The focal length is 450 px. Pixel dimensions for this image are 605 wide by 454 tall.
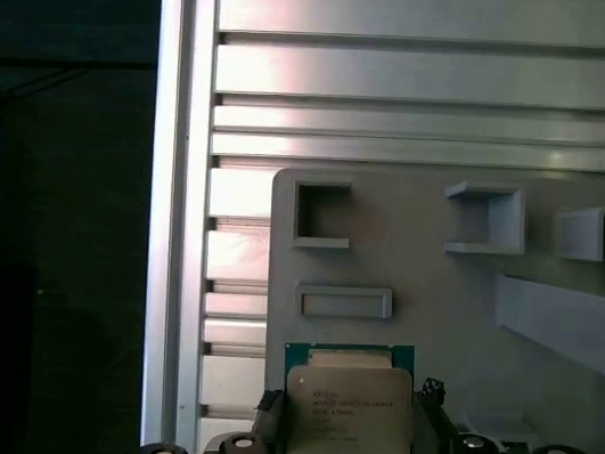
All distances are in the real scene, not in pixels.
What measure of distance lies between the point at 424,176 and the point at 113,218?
1023mm

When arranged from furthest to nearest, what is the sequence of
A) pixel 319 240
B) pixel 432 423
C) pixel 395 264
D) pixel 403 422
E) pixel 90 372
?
pixel 90 372 → pixel 395 264 → pixel 319 240 → pixel 403 422 → pixel 432 423

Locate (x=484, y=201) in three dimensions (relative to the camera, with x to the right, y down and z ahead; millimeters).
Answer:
(113, -16, 274)

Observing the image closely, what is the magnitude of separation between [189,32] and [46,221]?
1.040 meters

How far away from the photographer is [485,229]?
27.4 cm

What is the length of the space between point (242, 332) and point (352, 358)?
14.2 cm

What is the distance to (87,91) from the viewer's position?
115.6cm

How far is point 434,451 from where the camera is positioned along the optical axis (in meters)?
0.119

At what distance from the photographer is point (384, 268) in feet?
0.912

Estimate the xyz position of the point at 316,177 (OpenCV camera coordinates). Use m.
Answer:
(0.008, -0.027, 0.246)

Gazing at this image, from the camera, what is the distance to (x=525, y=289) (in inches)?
9.38

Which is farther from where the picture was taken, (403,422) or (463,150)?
(463,150)

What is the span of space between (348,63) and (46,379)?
1192 mm

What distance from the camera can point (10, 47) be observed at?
118.1cm

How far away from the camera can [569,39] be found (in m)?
0.278

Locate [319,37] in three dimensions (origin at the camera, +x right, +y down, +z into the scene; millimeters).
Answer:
(11, -122, 290)

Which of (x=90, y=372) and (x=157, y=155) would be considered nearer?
(x=157, y=155)

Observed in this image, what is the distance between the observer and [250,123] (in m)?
0.292

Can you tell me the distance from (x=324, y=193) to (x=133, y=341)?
0.997 meters

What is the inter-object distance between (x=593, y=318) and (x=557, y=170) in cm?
14.0

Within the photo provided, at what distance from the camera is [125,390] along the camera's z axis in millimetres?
1126

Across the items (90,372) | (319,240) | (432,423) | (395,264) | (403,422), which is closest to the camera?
(432,423)

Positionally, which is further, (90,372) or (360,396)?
(90,372)
